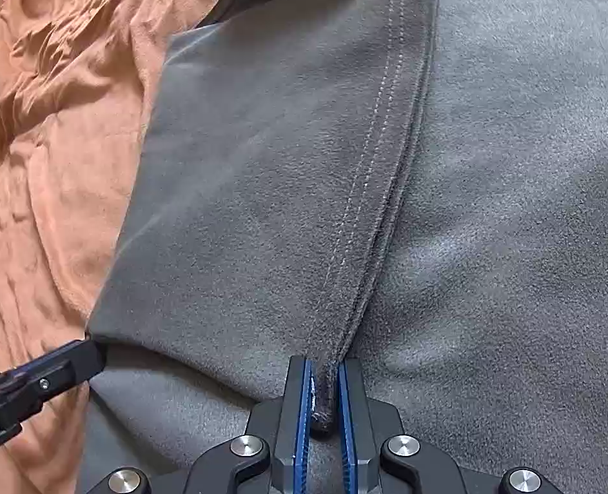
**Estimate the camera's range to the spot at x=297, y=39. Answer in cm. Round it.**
19 cm.

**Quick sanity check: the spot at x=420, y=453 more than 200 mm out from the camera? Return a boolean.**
False

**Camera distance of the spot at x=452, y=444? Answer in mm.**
100 mm.

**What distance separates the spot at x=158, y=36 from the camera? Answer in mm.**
282 mm.

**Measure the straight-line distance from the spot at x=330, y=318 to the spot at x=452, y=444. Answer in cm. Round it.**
6 cm.

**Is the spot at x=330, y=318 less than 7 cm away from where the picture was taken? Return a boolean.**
False

